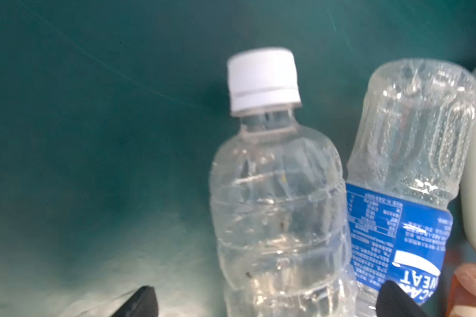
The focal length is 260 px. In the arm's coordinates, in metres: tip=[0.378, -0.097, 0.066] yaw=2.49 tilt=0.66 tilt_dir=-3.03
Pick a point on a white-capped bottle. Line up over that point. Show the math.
White-capped bottle: at (278, 193)
Going straight down, the gripper lands at: (253, 276)
Gap right in the picture ≈ 0.008 m
Gap up in the picture ≈ 0.031 m
Picture right, in the arm's axes = (cos(yaw), sin(yaw)) = (cos(2.49), sin(2.49)) = (-0.795, 0.606)
Picture up, in the arm's axes = (-sin(yaw), cos(yaw)) = (-0.606, -0.795)
Move = gap right × picture right + gap up × picture up = 0.008 × (-0.795, 0.606) + 0.031 × (-0.606, -0.795) = (-0.025, -0.020) m
New position = tip + move = (0.378, -0.097) + (-0.025, -0.020) = (0.353, -0.117) m
Distance to move = √((-0.025)² + (-0.020)²) = 0.032 m
Lined up already (within 0.02 m)? 0.032 ≥ 0.02, so no
